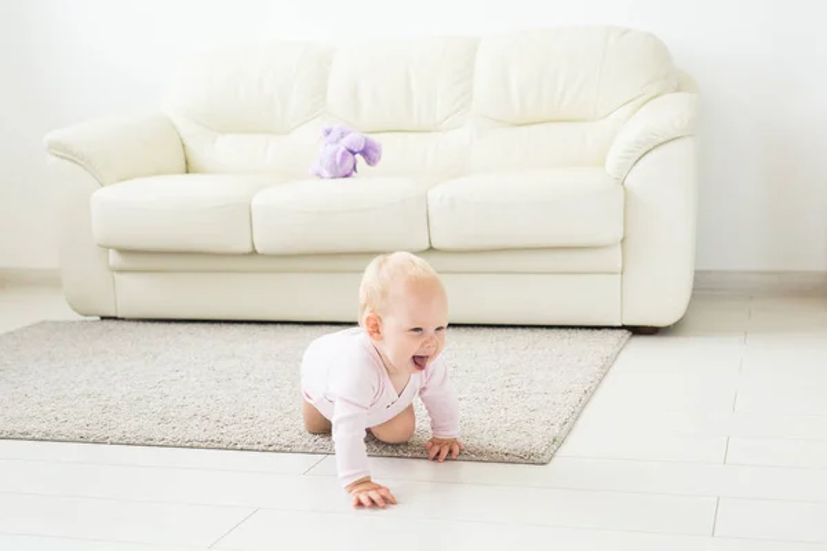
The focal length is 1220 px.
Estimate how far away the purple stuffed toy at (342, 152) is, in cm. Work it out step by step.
Edges: (317, 154), (382, 154)
Real span ≈ 20.6 cm
Apparent span = 382 - 317 = 65 px
Depth = focal length · real span / apparent span = 1220 · 20.6 / 65 = 386.6 cm
